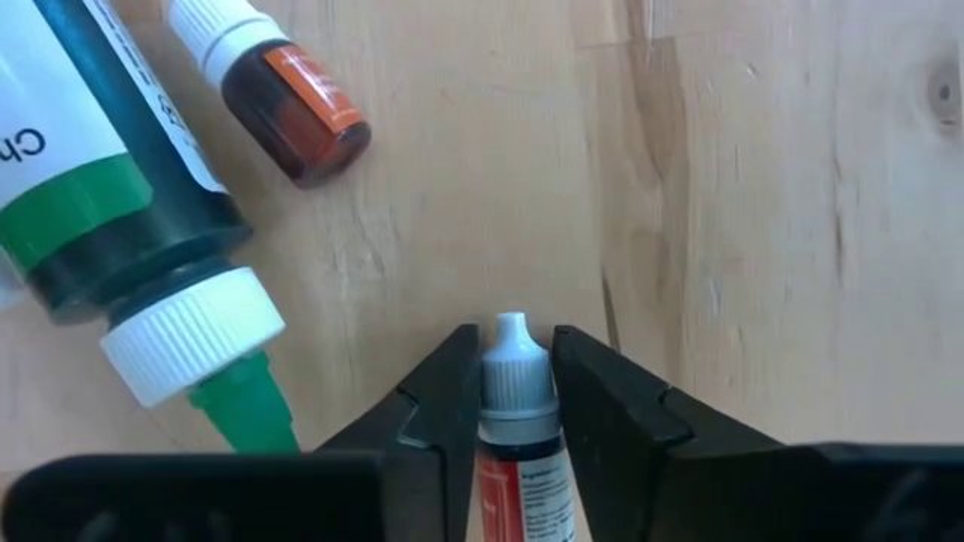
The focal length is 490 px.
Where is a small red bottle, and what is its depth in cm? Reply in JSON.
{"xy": [298, 115], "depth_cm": 8.6}
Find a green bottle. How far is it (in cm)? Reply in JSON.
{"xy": [125, 228], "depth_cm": 7.2}
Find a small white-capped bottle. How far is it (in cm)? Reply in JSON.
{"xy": [523, 468], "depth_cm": 9.3}
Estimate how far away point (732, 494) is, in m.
0.048
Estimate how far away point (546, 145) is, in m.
0.106
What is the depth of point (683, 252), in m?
0.109
